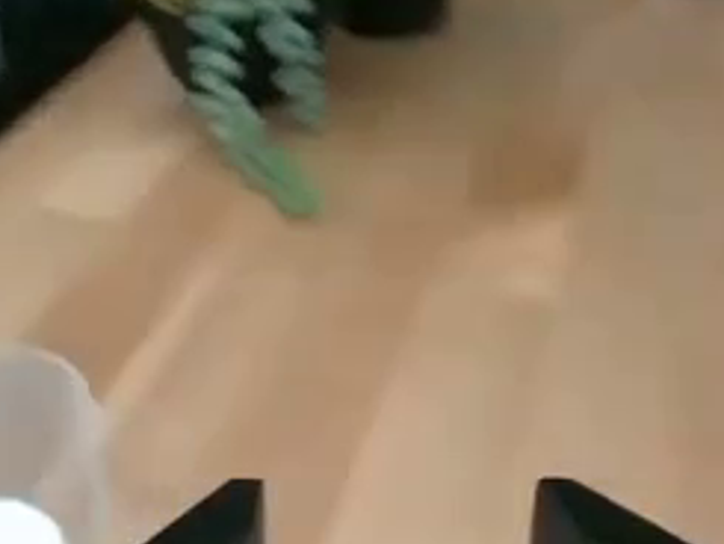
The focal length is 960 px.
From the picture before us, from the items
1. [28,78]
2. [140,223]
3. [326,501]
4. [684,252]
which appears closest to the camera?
[326,501]

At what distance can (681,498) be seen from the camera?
0.280 m

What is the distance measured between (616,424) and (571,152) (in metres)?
0.176

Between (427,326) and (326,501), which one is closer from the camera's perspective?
(326,501)

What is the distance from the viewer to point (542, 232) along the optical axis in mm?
398

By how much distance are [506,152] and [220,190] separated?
0.132 metres

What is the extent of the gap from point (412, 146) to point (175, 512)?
0.771 ft

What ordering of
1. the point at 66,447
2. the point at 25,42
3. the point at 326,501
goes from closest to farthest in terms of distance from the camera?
the point at 326,501
the point at 66,447
the point at 25,42

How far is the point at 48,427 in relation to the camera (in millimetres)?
312

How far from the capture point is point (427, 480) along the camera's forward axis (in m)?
0.288

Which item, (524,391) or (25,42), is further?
(25,42)

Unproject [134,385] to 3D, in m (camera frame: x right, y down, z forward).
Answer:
(-0.080, 0.040, 0.328)

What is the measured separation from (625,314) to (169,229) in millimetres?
189

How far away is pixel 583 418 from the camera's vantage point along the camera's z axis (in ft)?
1.011

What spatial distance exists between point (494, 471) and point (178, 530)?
0.214m

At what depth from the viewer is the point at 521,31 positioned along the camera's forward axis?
0.564m

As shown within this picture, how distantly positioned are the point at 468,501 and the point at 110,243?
0.200m

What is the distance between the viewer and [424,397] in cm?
31.8

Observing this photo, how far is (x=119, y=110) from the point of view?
50.7 centimetres

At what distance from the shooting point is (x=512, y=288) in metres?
0.366

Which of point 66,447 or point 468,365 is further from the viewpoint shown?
point 468,365

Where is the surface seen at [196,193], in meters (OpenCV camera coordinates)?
(-0.076, -0.035, 0.434)

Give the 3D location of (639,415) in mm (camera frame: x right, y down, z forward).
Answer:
(88, 46, 309)
